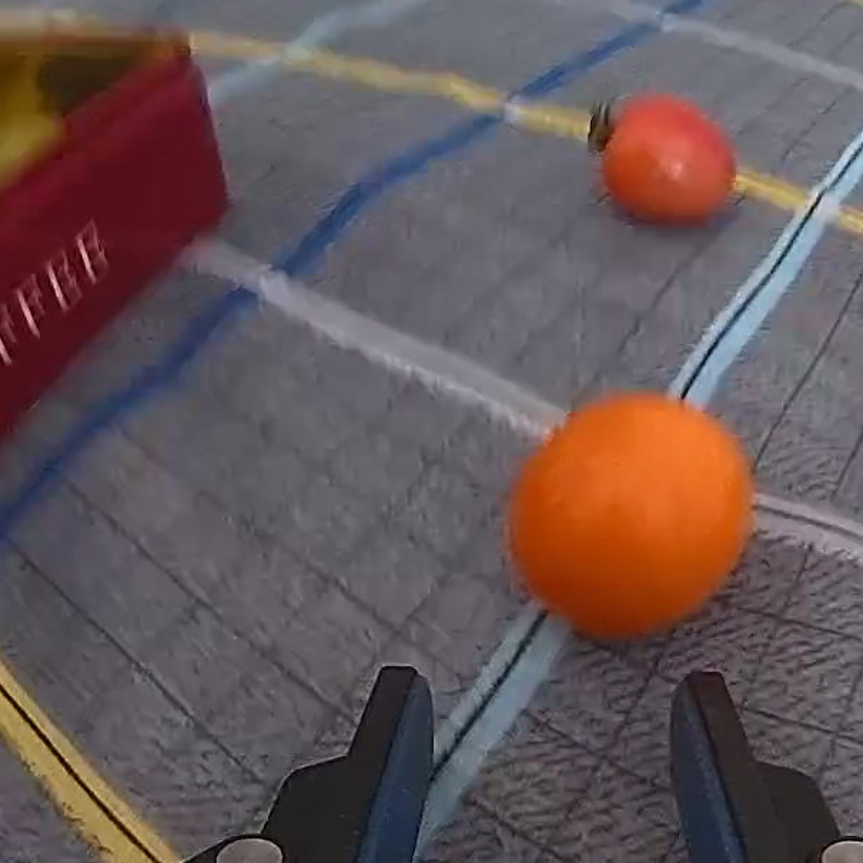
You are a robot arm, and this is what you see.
Does the orange fruit at <632, 498> have a width above 6 cm? Write 1 for yes and 0 for no.

0

Within the camera frame, is the red fruit at <665, 164> situated up or down from the orange fruit at <632, 498>?

Up

The orange fruit at <632, 498> doesn't move, so does the red fruit at <665, 164> have to travel farther from the camera or closer to the camera to get to it?

Closer

